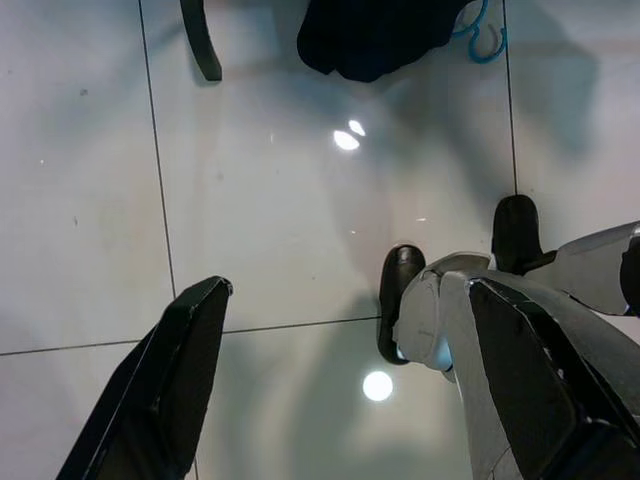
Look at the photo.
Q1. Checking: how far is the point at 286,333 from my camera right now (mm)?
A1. about 602 mm

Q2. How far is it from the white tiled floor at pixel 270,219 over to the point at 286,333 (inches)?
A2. about 7 in

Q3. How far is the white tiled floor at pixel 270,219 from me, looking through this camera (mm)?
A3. about 586 mm

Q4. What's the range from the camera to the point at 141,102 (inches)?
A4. about 22 in

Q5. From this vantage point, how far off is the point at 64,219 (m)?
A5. about 0.57 m

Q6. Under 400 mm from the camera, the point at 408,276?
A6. no

